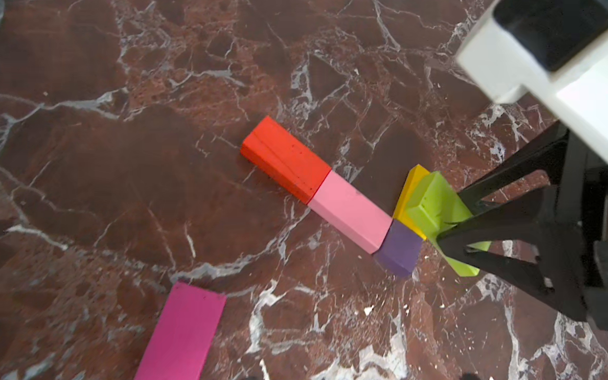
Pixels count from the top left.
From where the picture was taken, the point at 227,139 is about 26.3 cm away.
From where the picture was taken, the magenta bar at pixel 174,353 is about 19.2 cm away.
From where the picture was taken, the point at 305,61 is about 31.6 cm away.
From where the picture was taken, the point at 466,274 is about 22.8 cm away.
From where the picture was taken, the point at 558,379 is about 27.6 cm away.
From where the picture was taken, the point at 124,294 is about 20.9 cm away.
